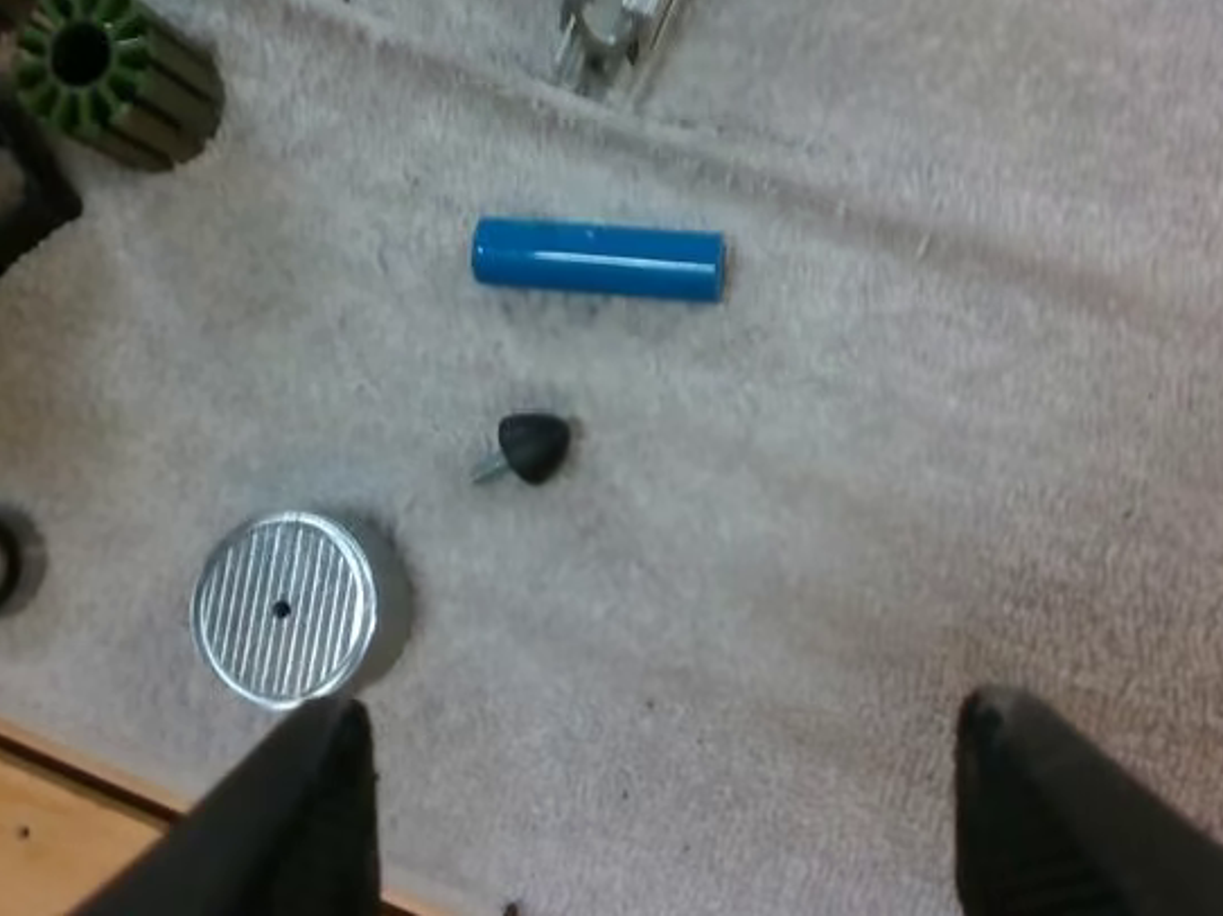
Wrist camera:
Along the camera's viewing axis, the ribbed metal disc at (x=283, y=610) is 0.344 m out.
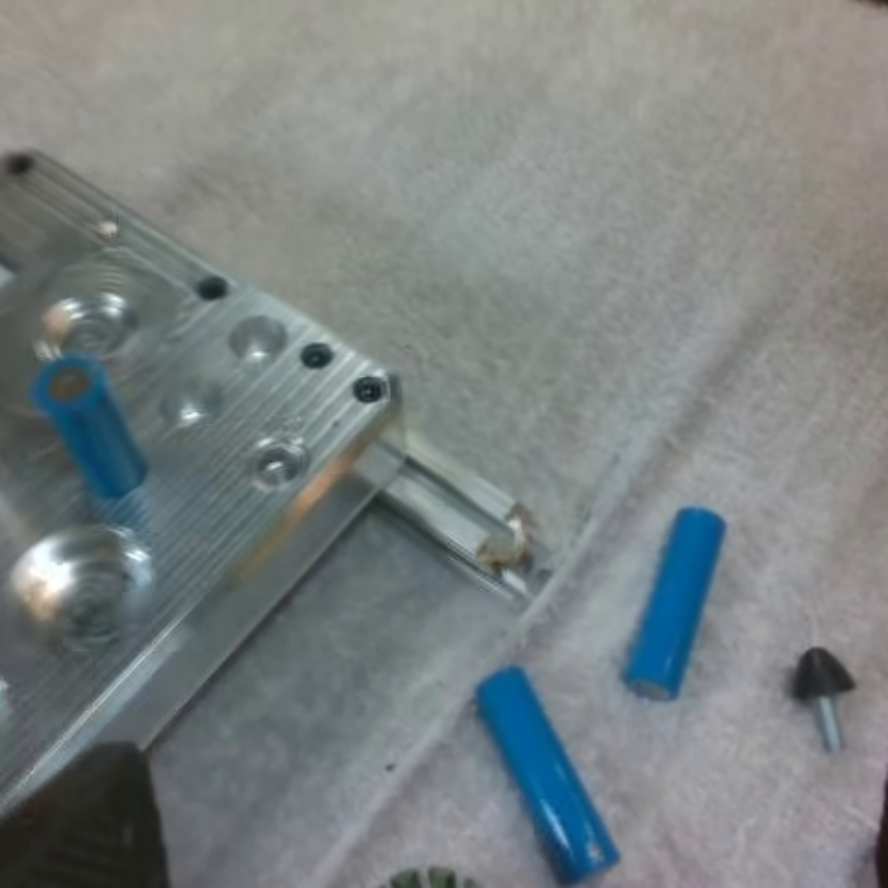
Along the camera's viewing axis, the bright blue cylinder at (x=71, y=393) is 0.302 m out.
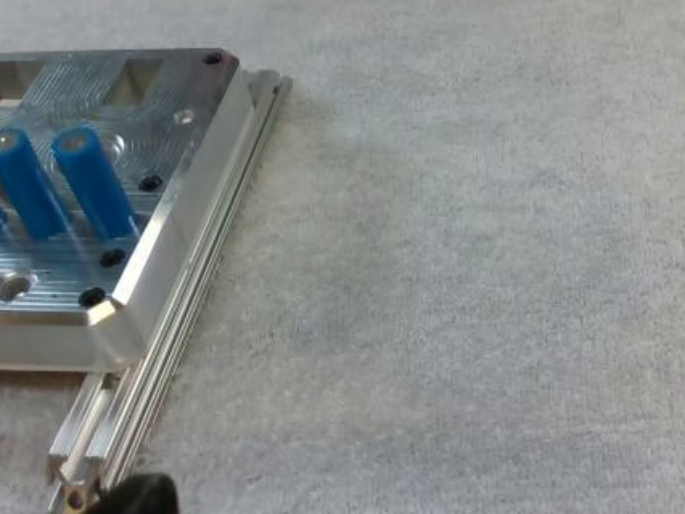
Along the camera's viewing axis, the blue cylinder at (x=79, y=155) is 0.390 m out.
